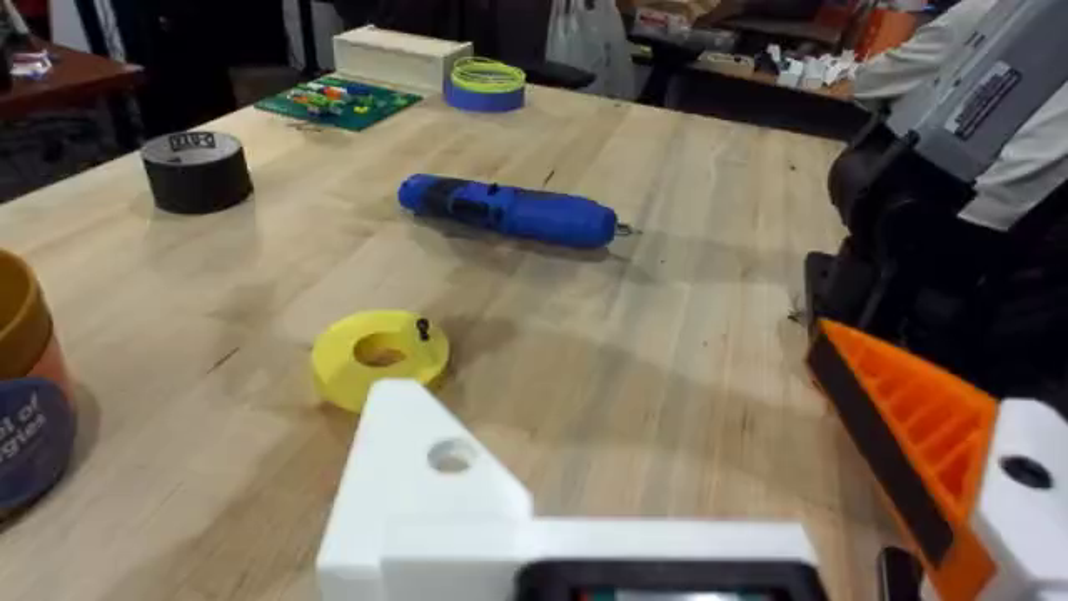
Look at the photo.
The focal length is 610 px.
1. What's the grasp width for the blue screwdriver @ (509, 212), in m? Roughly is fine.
0.04
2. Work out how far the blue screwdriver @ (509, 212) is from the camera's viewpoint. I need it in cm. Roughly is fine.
55
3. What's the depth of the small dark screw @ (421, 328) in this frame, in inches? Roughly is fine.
16
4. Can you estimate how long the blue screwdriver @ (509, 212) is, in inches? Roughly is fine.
8
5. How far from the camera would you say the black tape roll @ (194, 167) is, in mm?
544
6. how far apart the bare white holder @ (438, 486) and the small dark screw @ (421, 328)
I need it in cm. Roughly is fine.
29
